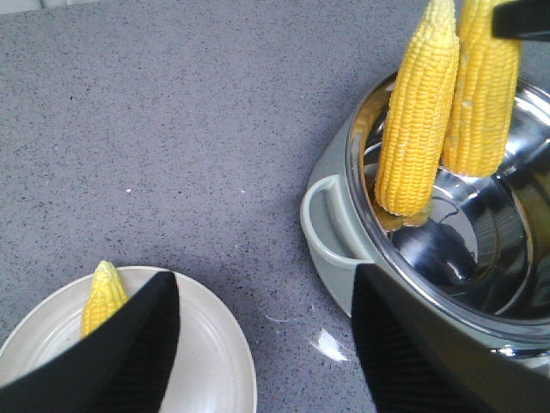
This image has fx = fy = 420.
Q1. As the camera sees it, are both 'the gripper isn't left of the pale yellow corn cob at x=476, y=139' and 'the pale yellow corn cob at x=476, y=139 isn't right of the gripper' true?
A1. No

Q2. If this photo were flipped horizontally, would the pale yellow corn cob at x=476, y=139 appear on the right or left side of the gripper?
A2. Left

